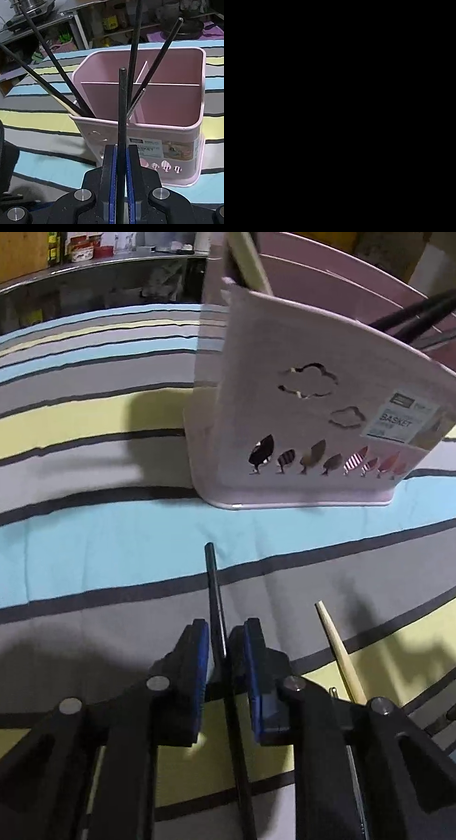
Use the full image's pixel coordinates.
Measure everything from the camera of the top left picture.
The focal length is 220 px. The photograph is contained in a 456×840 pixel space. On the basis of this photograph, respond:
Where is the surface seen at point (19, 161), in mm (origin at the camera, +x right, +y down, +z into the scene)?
(-166, 91, 354)

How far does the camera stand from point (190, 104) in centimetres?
21.3

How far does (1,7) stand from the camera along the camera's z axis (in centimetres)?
147.0

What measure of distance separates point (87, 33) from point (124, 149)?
4.915 feet

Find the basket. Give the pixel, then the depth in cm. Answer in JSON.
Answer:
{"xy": [169, 128], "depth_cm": 18.8}

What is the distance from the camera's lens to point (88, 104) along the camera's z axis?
269 mm

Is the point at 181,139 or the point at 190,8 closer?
the point at 181,139

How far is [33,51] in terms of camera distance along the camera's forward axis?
4.620 ft

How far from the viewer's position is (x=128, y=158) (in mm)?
107

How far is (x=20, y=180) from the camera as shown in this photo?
323 mm

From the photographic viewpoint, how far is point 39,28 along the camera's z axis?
46.12 inches

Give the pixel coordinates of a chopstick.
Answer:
(122, 142)

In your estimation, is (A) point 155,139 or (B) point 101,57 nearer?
(A) point 155,139

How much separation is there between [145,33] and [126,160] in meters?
1.60

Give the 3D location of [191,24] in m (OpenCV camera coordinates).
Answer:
(0.545, -0.590, 1.311)

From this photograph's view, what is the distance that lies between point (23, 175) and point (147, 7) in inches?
59.06

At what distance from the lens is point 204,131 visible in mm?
301

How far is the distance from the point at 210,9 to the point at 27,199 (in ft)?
5.60
